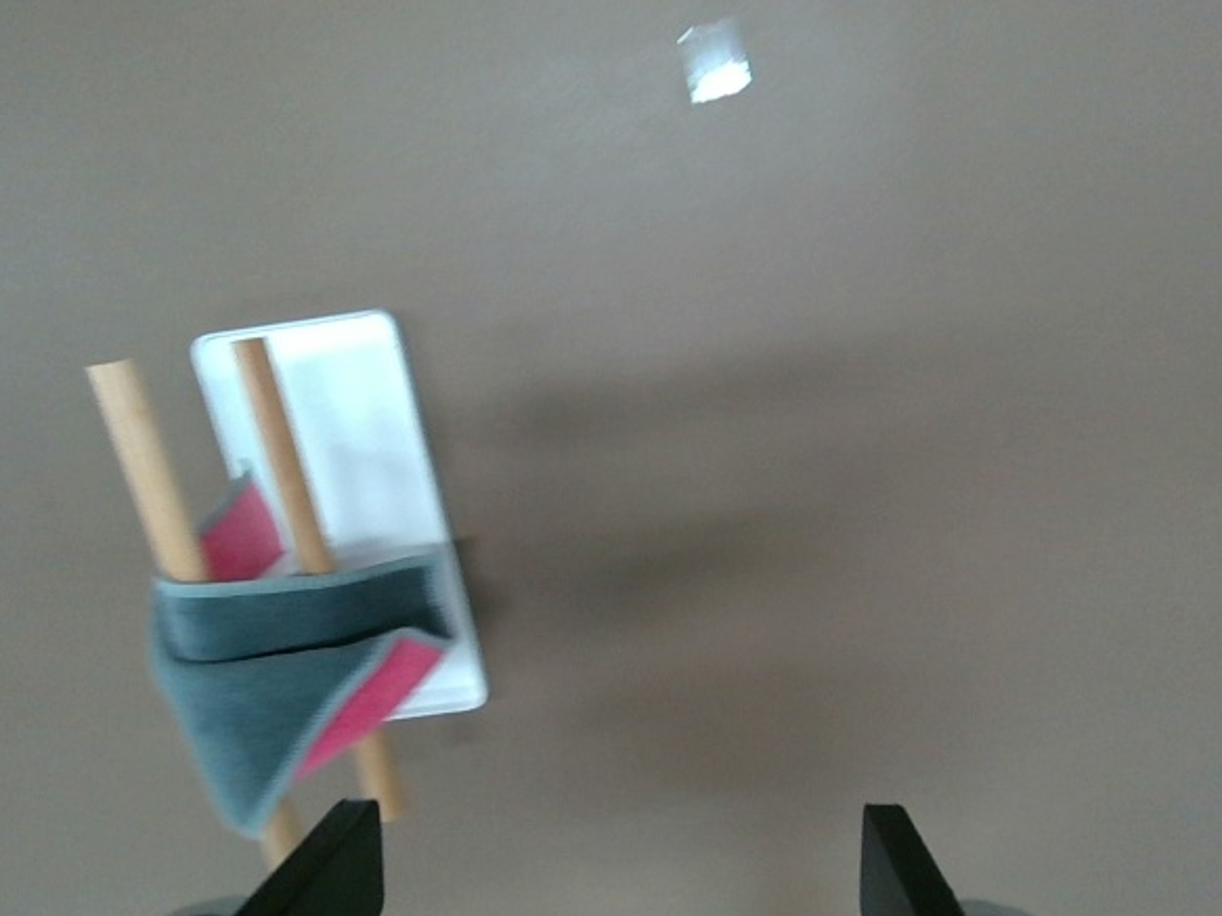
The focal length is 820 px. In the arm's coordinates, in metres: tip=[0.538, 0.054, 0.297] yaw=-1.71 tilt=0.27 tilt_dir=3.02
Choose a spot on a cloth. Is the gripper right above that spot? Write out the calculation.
Cloth: pixel (273, 680)
Where the gripper would land: (654, 429)
Gap right in the picture ≈ -0.160 m
Gap up in the picture ≈ -0.067 m
Picture right, in the arm's axes = (cos(yaw), sin(yaw)) = (cos(-1.71), sin(-1.71)) = (-0.139, -0.990)
Picture up, in the arm's axes = (-sin(yaw), cos(yaw)) = (0.990, -0.139)
Move = gap right × picture right + gap up × picture up = -0.160 × (-0.139, -0.990) + (-0.067) × (0.990, -0.139) = (-0.044, 0.168) m
New position = tip + move = (0.538, 0.054) + (-0.044, 0.168) = (0.494, 0.222) m
Length of the move = √((-0.044)² + 0.168²) = 0.174 m
Lined up (within 0.02 m)? 0.174 ≥ 0.02, so no
